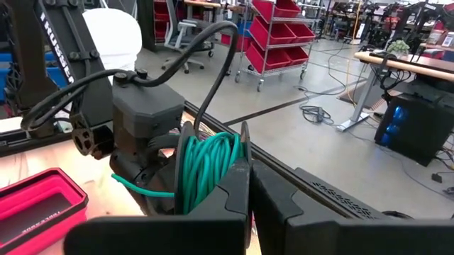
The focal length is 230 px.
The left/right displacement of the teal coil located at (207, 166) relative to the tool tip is 2 cm to the left.
